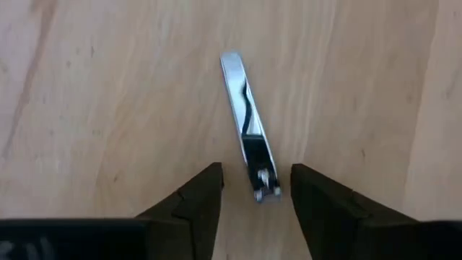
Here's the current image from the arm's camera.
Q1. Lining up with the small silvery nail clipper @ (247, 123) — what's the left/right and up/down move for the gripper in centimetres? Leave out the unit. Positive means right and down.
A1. (-0.4, -2.4)

